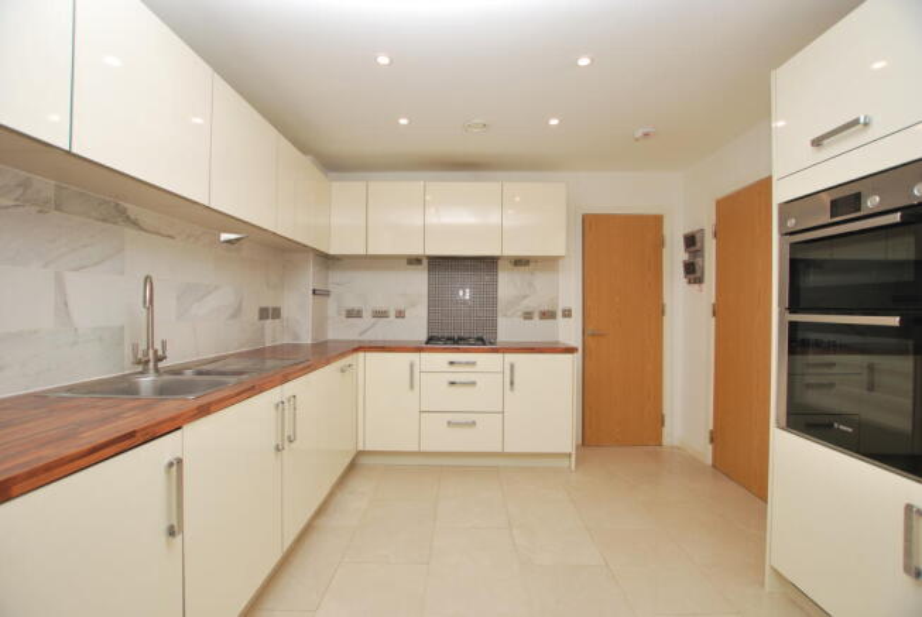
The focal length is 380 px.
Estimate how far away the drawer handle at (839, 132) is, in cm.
128.8
